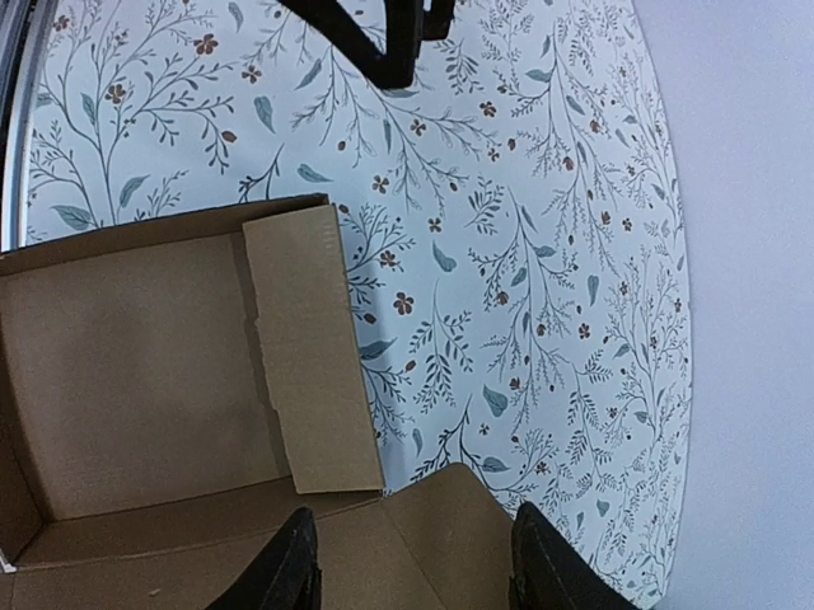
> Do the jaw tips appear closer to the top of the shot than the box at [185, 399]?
no
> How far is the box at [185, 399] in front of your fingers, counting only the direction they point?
14.9cm
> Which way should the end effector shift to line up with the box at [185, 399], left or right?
left
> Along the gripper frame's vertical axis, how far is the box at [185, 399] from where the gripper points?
down 8.3cm
